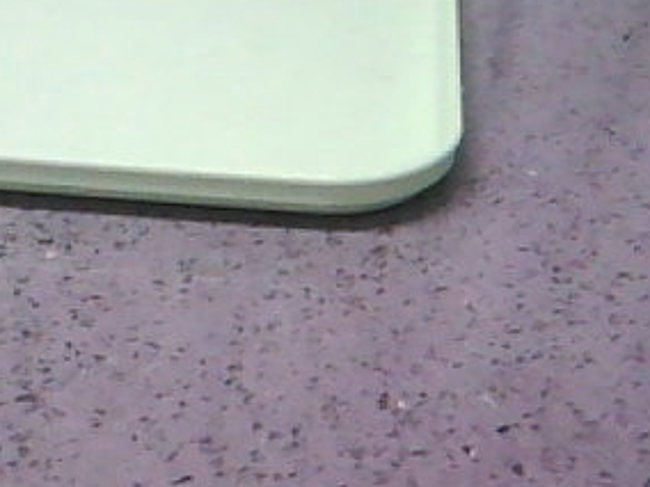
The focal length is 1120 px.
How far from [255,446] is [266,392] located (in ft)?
0.054

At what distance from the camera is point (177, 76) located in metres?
0.344

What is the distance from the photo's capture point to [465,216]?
283 mm

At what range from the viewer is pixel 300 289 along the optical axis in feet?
0.826

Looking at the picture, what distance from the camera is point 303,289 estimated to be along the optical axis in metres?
0.252

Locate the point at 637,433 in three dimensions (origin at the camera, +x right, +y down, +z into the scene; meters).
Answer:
(0.059, 0.036, 0.214)

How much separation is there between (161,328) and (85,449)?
40 mm

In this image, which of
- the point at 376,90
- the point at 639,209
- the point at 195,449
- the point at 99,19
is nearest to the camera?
the point at 195,449

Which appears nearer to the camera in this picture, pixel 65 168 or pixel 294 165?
pixel 65 168

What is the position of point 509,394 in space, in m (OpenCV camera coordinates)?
(0.036, 0.030, 0.222)

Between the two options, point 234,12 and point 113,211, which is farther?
point 234,12

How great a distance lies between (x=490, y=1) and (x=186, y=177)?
7.41 inches

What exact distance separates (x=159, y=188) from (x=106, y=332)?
0.164 feet

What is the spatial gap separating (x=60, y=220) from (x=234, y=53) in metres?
0.110

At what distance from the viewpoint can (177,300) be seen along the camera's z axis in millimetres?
245

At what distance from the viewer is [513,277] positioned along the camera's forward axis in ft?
0.850

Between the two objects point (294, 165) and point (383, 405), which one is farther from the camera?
point (294, 165)

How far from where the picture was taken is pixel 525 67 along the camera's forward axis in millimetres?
365

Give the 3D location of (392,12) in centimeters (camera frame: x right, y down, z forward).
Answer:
(2.3, -7.9, 39.7)

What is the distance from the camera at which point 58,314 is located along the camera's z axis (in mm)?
239

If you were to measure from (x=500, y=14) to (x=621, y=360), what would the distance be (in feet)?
0.661

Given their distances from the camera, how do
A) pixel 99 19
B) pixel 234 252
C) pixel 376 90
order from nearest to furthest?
pixel 234 252, pixel 376 90, pixel 99 19

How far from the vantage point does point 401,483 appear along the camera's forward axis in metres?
0.199
